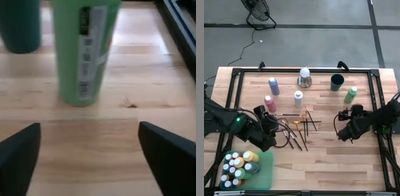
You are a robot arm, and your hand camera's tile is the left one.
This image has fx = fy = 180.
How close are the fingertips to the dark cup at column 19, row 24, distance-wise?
Close to 16.1cm.
